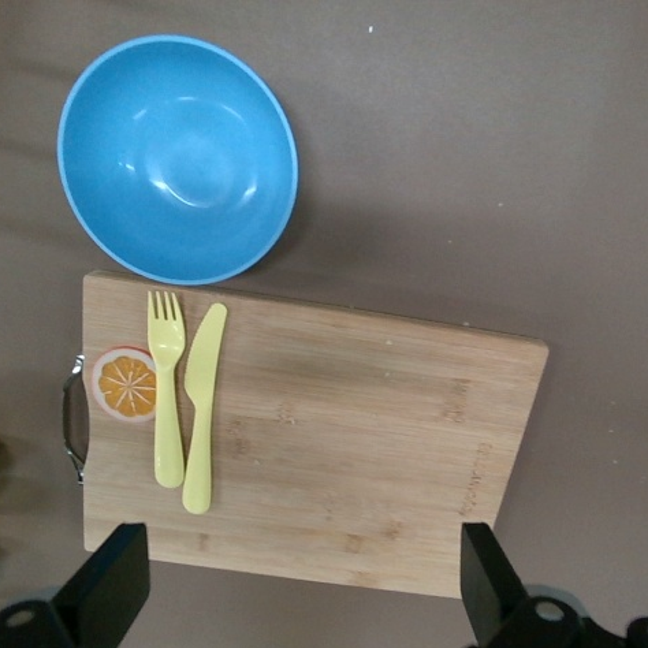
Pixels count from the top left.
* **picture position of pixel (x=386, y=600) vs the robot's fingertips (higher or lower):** lower
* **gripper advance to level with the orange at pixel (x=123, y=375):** 8.5 inches
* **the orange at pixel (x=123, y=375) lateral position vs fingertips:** 5.7 inches to the left
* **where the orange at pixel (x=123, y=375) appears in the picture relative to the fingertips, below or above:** above
